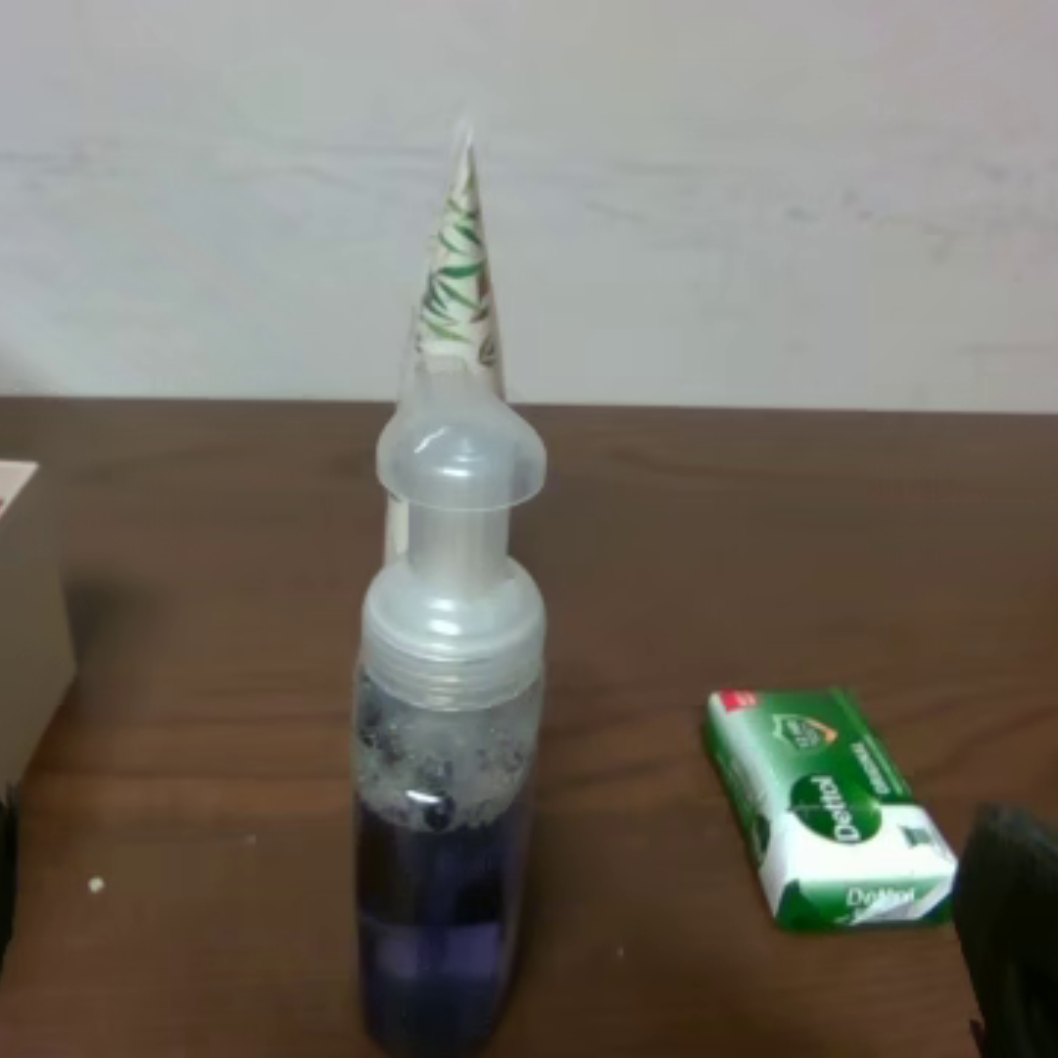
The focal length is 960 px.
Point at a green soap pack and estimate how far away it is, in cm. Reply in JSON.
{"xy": [853, 856], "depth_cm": 28.2}
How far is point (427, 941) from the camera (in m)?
0.22
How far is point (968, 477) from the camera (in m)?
0.57
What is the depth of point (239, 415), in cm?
58.3
